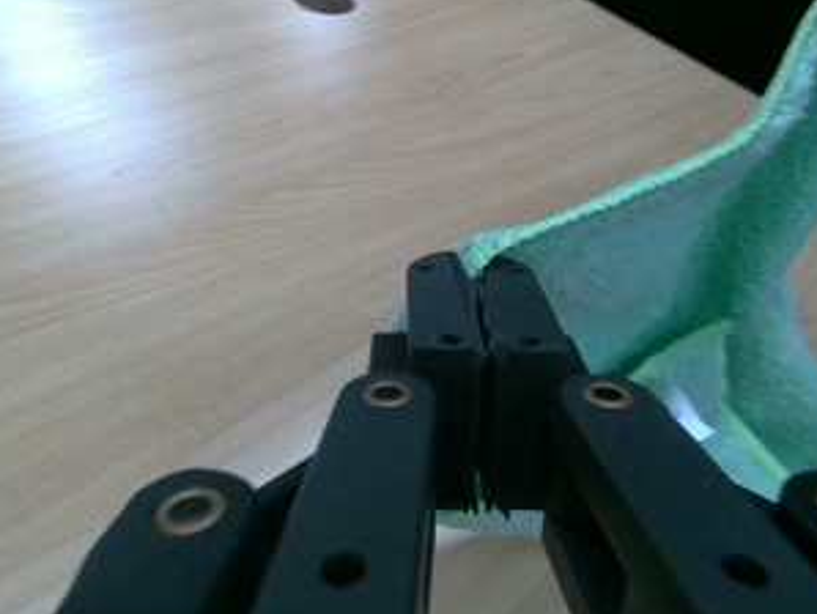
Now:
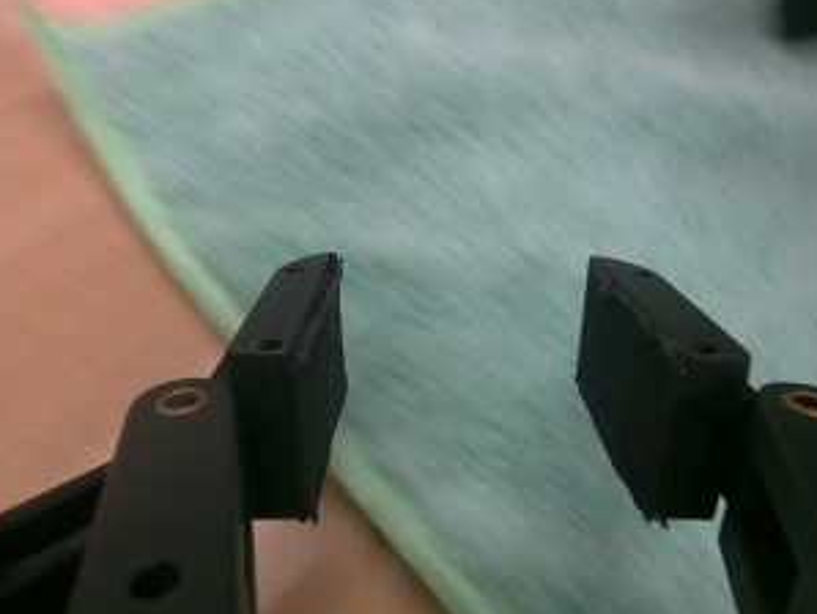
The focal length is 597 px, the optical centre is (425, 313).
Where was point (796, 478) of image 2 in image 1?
on the gripper
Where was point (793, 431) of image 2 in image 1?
on the gripper
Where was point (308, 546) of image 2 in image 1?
hidden
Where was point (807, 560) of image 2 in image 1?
on the gripper
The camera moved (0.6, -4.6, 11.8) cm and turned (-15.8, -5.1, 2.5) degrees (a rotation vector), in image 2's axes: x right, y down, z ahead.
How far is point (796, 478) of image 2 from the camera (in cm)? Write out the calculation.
Match in image 1: it moves with the camera, so can't triangulate
Depth by eye ≈ 6.0 cm
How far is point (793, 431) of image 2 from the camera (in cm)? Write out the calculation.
Match in image 1: it moves with the camera, so can't triangulate
Depth by eye ≈ 6.5 cm
